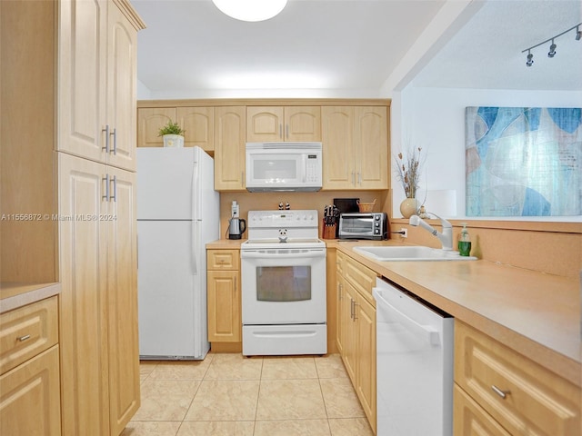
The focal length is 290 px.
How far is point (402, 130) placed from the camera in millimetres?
2797

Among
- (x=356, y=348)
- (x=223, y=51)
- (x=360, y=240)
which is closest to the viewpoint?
(x=356, y=348)

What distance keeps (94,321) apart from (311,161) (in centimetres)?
212

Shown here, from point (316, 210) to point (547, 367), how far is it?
8.71ft

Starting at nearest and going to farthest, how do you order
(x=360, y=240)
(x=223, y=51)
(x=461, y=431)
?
(x=461, y=431) → (x=223, y=51) → (x=360, y=240)

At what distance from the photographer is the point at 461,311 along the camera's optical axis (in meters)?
0.71

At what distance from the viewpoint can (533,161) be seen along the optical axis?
9.54 feet

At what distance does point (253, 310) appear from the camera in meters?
2.44

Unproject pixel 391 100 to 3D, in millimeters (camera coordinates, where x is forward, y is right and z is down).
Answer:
(2826, 979, -1148)

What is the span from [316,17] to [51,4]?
1.47m

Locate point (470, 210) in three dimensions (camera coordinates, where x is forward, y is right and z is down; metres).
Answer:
(3.01, 1.87, -0.08)

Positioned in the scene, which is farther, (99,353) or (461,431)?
(99,353)

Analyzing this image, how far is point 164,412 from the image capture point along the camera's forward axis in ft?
5.74

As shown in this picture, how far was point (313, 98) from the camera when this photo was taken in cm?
286

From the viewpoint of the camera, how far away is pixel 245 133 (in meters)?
2.82

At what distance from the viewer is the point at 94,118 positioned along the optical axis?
3.94 ft

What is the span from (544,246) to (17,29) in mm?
2112

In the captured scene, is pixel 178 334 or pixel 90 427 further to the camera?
pixel 178 334

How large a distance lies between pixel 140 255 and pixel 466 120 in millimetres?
3392

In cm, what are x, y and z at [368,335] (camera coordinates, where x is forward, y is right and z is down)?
(150, 40, 61)

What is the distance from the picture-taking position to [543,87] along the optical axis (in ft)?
9.88

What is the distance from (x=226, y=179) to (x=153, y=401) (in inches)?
72.7

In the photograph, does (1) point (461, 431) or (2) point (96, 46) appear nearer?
(1) point (461, 431)
